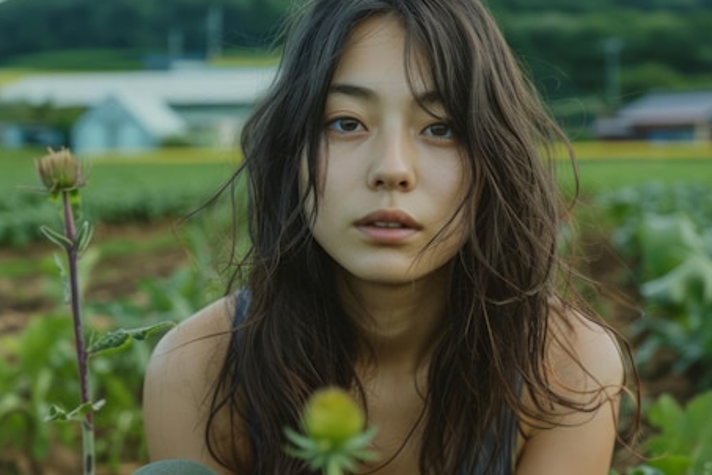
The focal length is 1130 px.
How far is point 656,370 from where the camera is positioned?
13.5ft

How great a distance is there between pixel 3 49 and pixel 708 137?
129 feet

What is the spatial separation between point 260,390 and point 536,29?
52.5 metres

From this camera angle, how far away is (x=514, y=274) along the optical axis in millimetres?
1531

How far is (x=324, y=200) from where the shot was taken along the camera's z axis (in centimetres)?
133

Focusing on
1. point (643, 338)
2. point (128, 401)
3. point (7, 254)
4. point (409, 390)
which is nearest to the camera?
point (409, 390)

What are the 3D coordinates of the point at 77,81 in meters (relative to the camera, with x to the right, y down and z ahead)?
(-17.34, -9.76, 70.87)

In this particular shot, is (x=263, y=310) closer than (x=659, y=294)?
Yes

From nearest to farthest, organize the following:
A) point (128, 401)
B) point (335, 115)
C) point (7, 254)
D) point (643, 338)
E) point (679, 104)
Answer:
point (335, 115)
point (128, 401)
point (643, 338)
point (7, 254)
point (679, 104)

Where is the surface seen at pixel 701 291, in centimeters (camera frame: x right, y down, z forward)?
(100, 16, 324)

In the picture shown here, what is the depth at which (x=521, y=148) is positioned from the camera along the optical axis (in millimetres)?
1500

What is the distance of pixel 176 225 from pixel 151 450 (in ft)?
1.20

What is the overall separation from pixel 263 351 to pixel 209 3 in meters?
57.9

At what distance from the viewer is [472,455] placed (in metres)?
1.55

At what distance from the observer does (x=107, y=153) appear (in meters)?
59.1

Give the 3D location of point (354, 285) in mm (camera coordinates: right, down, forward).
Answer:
(-2, 66, 1562)

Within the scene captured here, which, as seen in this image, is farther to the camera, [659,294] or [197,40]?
[197,40]

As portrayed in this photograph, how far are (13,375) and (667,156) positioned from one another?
4527cm

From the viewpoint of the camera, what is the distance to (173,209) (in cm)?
1506

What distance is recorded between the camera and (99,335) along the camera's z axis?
1.19 m

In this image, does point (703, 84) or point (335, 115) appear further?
point (703, 84)

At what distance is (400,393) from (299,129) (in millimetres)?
433

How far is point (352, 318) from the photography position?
1600mm
